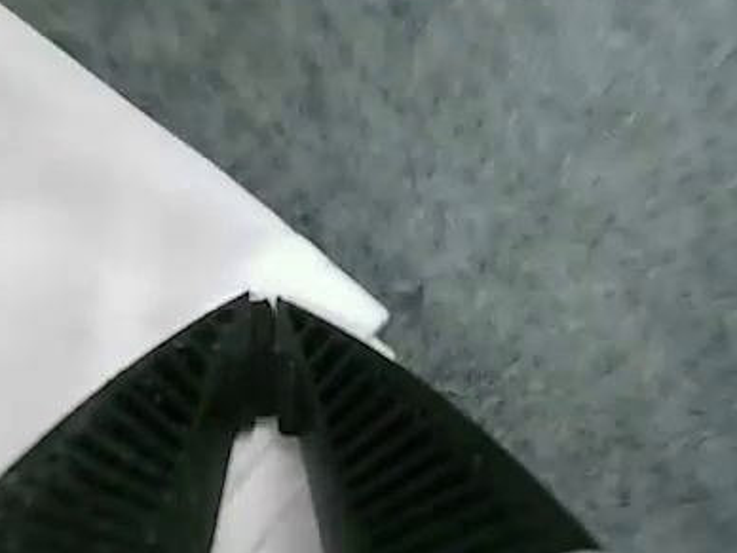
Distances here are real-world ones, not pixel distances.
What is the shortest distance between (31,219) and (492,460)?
86 millimetres

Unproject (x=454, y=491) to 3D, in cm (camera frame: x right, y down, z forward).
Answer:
(0.9, 2.3, 9.5)

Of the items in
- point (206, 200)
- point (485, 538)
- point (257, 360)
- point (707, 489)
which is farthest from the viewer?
point (707, 489)

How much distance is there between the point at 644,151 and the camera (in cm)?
16.2

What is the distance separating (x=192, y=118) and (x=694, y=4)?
0.096 meters

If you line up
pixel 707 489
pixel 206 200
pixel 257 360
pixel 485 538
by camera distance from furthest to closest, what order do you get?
pixel 707 489
pixel 206 200
pixel 257 360
pixel 485 538

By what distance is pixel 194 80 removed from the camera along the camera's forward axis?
5.84 inches

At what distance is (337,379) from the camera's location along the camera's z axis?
115 millimetres

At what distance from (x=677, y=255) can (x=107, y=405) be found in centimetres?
10.8

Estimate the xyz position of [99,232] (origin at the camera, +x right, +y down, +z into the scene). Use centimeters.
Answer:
(-4.5, -0.7, 14.2)

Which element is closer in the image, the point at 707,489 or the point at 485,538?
the point at 485,538

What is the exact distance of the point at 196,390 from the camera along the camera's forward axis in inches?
4.40

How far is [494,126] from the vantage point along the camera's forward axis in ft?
0.514

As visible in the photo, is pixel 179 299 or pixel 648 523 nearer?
pixel 179 299

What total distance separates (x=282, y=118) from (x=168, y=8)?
0.091 ft

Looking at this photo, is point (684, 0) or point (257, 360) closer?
point (257, 360)

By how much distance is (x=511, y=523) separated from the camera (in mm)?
91

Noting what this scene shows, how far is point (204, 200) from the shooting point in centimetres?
14.5

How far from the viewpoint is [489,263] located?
0.158 m

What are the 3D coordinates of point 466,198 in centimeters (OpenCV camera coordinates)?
(1.8, -1.4, 15.7)

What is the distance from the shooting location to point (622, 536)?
16.4 cm
